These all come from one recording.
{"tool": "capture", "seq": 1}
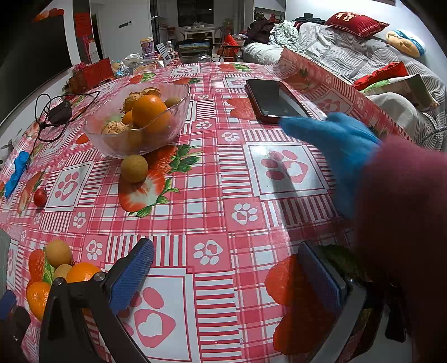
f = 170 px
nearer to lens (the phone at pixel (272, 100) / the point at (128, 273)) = The point at (128, 273)
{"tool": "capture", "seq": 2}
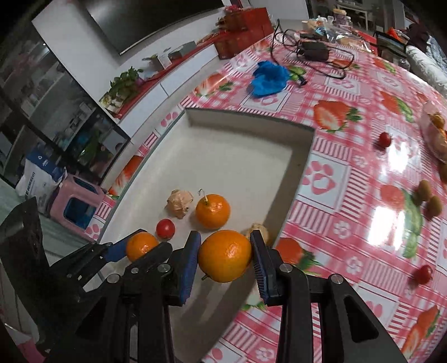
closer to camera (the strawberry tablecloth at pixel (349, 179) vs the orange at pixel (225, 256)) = The orange
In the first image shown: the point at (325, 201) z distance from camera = 134 mm
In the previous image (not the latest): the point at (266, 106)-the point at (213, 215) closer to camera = The point at (213, 215)
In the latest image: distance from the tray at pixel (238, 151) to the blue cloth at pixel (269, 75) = 193 mm
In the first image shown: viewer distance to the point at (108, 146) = 132 mm
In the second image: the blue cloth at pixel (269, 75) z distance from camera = 274 mm
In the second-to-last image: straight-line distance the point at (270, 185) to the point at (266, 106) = 134 mm
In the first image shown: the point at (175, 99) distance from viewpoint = 168 mm
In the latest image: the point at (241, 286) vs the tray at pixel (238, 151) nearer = The point at (241, 286)
